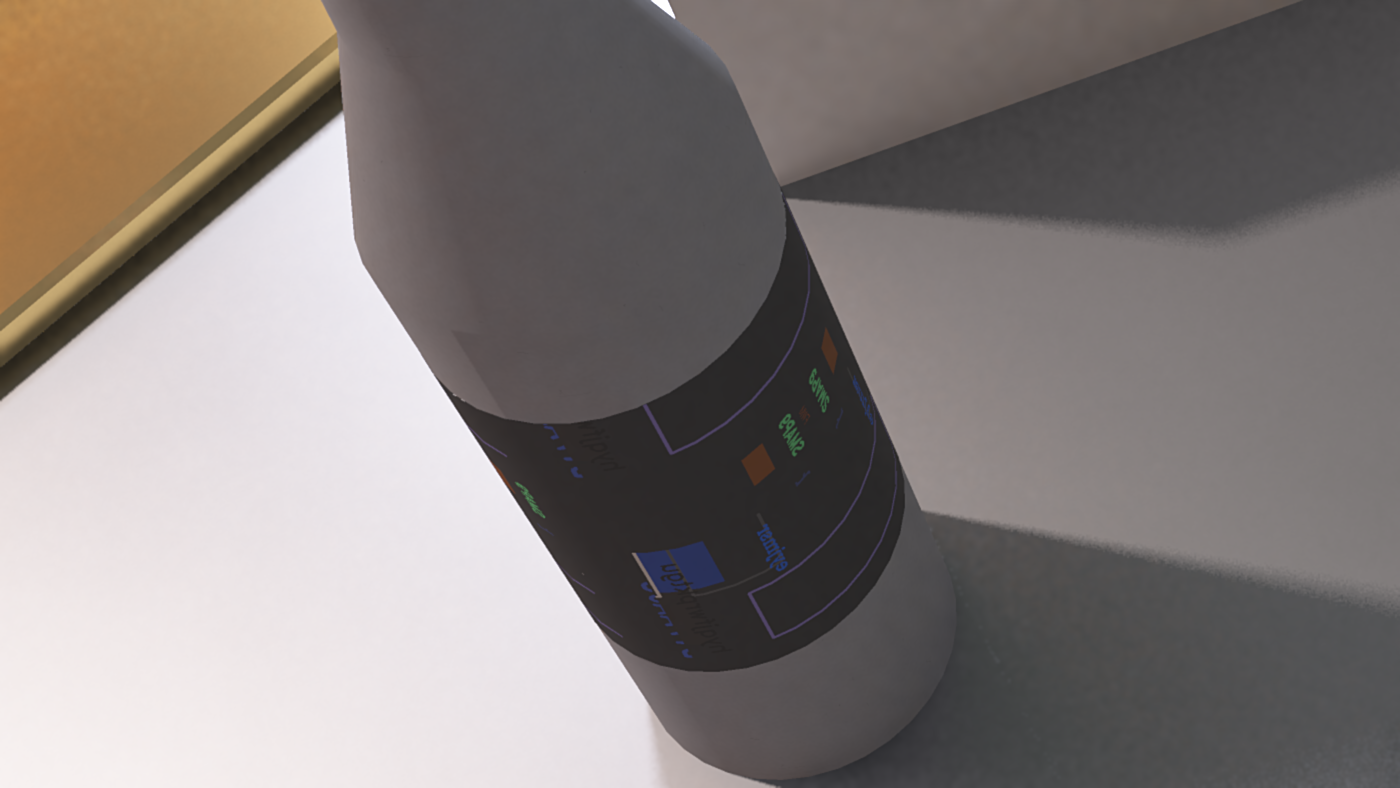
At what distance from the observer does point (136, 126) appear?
62.2cm

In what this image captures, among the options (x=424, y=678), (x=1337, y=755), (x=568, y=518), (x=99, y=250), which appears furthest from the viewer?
(x=99, y=250)

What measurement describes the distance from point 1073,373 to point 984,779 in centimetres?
8.5

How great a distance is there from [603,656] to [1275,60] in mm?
179

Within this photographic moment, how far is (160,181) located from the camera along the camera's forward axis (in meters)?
0.610

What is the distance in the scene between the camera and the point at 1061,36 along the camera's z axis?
1.814 feet

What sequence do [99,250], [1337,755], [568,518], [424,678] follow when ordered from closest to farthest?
[568,518], [1337,755], [424,678], [99,250]

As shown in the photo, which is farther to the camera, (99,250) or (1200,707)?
(99,250)

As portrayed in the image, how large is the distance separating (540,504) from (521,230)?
0.067m

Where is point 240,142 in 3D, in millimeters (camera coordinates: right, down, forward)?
(-102, -56, 617)

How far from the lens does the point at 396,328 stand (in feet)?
1.905

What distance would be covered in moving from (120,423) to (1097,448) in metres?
0.211

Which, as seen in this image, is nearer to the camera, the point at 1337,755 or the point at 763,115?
the point at 1337,755

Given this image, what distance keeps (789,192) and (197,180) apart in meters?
0.137

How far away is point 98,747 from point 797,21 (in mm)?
196

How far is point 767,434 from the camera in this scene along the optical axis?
1.373 feet

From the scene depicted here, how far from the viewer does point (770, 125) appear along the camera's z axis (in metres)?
0.557

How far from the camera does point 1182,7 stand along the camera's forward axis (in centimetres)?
55.3

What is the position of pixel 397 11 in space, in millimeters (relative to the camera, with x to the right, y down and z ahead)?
(-39, -49, 354)

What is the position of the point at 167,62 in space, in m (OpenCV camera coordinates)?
(-0.121, -0.076, 0.631)

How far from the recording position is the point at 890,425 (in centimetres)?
52.9

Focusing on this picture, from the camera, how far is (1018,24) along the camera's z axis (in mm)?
548
